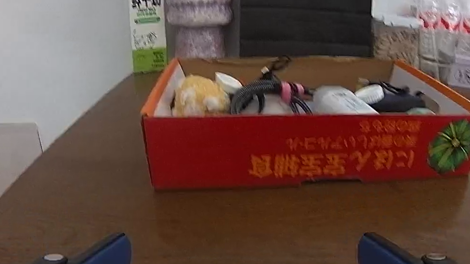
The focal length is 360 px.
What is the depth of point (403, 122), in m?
0.295
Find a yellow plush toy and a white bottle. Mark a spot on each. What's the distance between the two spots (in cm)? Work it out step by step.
Yellow plush toy: pixel (200, 101), depth ≈ 33.3 cm
White bottle: pixel (337, 101), depth ≈ 33.2 cm
Gap across the image ≈ 12.9 cm
Depth gap = 33.3 - 33.2 = 0.1 cm
Distance = √(gap across the image² + depth gap²) = √(12.9² + 0.1²) = 12.9 cm
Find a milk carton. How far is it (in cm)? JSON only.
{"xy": [149, 16], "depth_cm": 67.2}
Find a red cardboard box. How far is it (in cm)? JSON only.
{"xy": [310, 153], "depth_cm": 30.4}
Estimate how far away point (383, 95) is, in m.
0.358
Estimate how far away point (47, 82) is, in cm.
83.8
